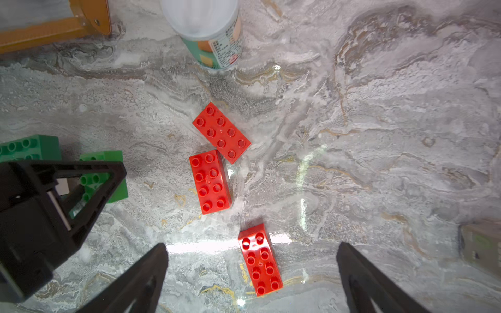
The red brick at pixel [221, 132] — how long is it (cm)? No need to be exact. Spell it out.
Six centimetres
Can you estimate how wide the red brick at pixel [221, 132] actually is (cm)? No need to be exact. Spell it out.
Three centimetres
